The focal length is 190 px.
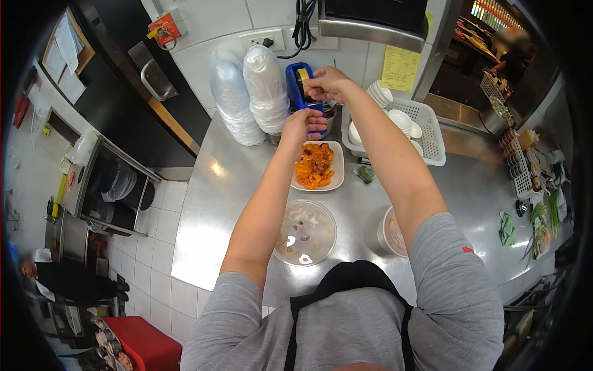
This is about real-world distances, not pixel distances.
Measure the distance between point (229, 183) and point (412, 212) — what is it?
1.635ft

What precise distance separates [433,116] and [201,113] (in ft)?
2.91

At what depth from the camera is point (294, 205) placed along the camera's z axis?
0.43 meters

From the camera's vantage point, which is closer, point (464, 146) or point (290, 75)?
point (290, 75)

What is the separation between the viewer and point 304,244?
386 millimetres

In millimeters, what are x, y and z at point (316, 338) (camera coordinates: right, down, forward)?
(23, 169, 164)

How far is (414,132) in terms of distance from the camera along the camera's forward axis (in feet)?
1.74

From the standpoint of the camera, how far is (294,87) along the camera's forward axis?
1.436ft

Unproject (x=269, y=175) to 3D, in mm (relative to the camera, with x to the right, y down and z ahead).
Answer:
(-46, -22, 320)

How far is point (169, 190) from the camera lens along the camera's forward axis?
61.12 inches

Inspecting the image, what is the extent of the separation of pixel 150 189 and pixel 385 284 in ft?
6.74

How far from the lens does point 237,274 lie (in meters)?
0.24

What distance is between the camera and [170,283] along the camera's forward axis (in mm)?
1273

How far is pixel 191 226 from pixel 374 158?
1.747ft

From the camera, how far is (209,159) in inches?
23.23

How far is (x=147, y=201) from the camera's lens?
4.884 ft

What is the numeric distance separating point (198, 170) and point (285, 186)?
1.318ft

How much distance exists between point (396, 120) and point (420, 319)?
45.6 cm

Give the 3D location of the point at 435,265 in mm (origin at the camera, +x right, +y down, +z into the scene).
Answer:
(142, 79, 143)
